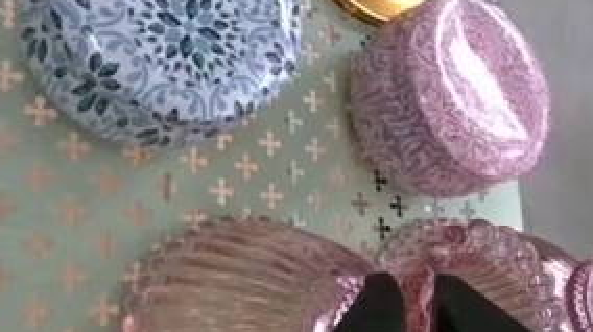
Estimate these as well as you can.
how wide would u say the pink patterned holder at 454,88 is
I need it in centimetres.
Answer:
6.4
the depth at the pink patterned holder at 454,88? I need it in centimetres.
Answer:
19.5
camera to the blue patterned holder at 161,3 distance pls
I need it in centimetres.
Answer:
14.7
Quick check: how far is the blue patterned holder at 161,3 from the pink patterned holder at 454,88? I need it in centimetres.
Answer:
8.5
